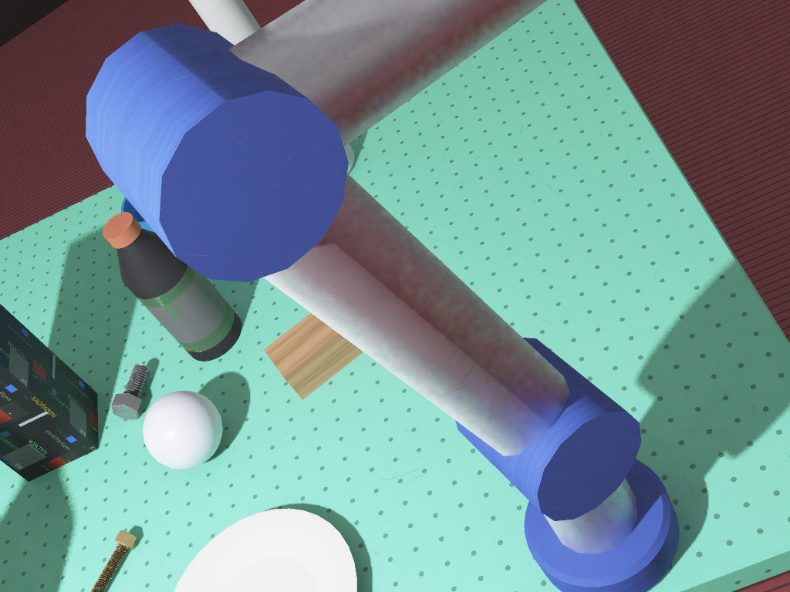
For this image, determine the depth of the ball at [182, 429]. In centimetres, please. Number only.
=> 85.7
For this image, determine the depth of the bolt at [131, 395]. In centimetres, please. Number only.
=> 96.1
For this image, determine the depth of the surface at [273, 33]. In centimetres, please. Number only.
=> 39.9
For this image, determine the depth of the bottle at [173, 290]. In centimetres, please. Number only.
=> 91.3
For this image, determine the depth of the surface at [138, 388]. In centimetres, please. Number only.
=> 97.3
For this image, determine the depth of the surface at [188, 328]. In centimetres, please. Number only.
=> 94.5
Can you tell how far the surface at [55, 104] is from the camera? In centimetres, please. Number only.
=> 280.4
What's the 3D distance the bolt at [131, 395] to the ball at [182, 429]? In centimetres, please. Number only.
=> 12.6
